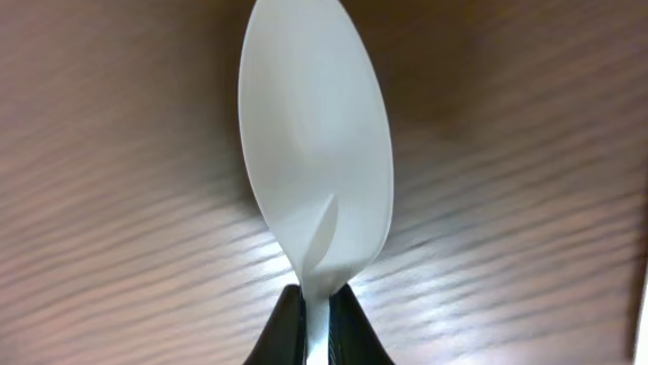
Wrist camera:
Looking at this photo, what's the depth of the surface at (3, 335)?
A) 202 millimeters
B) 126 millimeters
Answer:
B
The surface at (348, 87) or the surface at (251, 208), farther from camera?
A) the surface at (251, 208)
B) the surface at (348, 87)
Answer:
A
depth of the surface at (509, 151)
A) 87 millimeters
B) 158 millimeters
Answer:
A
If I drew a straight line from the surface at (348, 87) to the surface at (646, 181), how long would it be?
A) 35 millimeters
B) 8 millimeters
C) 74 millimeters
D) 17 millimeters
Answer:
C
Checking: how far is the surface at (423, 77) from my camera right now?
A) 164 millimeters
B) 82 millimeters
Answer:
B
